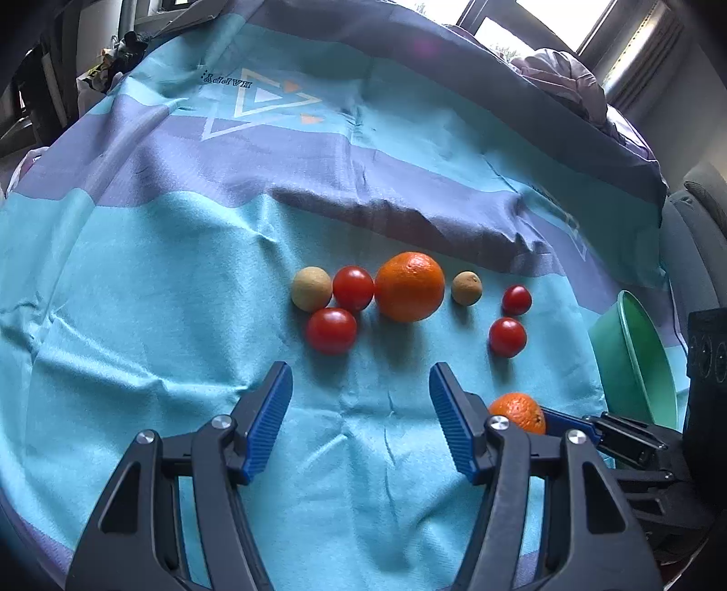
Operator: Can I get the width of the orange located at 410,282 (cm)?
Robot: 4.3 centimeters
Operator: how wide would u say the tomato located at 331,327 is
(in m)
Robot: 0.028 meters
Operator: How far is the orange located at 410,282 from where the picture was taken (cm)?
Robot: 16.0 centimeters
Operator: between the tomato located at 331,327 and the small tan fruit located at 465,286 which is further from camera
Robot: the small tan fruit
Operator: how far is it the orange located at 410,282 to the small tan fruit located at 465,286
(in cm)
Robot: 6.9 centimeters
